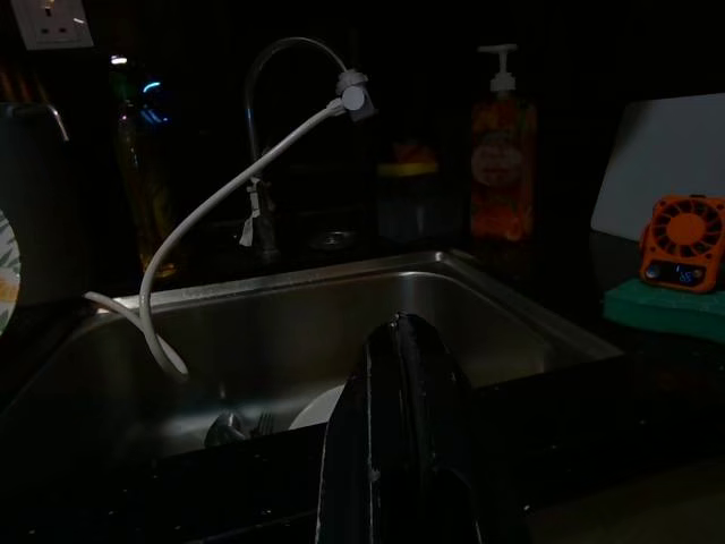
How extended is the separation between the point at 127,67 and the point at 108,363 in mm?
405

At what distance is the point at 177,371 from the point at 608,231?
614mm

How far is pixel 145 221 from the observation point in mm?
636

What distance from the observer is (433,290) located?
663 mm

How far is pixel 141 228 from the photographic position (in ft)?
2.09

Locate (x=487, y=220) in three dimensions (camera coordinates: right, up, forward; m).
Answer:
(0.187, 0.068, 0.686)

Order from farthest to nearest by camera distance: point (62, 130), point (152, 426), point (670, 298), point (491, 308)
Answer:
point (152, 426)
point (491, 308)
point (62, 130)
point (670, 298)

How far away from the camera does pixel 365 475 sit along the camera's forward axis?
0.213 ft

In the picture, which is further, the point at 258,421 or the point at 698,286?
the point at 258,421

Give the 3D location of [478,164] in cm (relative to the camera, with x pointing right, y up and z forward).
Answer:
(17.0, 14.7, 67.2)

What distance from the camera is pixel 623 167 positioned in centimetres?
66.2

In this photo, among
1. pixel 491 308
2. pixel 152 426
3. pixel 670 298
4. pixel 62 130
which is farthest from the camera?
pixel 152 426

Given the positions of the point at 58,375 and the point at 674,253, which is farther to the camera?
the point at 58,375

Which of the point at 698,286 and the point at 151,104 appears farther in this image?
the point at 151,104

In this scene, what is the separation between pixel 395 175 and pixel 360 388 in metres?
0.65

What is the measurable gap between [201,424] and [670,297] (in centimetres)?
60.4

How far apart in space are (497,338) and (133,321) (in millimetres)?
466

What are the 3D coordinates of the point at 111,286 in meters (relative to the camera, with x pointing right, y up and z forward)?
(-0.353, -0.029, 0.650)

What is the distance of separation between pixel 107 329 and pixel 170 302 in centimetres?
8.4

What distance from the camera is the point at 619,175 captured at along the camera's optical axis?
0.67 m

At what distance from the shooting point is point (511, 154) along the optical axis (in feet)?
2.09

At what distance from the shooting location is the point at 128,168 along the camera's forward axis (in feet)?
1.99

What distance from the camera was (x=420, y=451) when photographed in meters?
0.07
